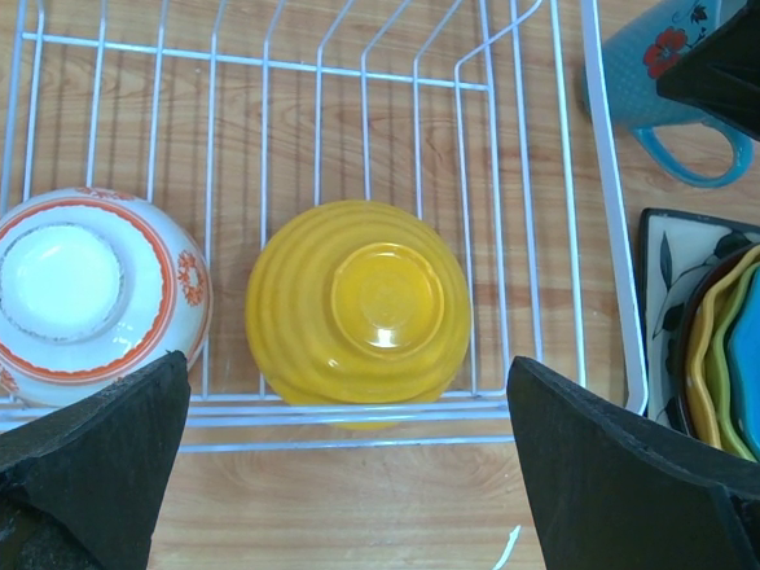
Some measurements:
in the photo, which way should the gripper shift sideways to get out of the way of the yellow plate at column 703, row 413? left
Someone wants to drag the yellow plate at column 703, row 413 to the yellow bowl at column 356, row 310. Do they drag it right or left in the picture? left
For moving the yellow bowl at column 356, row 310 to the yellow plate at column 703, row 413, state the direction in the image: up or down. down
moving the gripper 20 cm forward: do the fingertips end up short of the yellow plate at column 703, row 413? No.
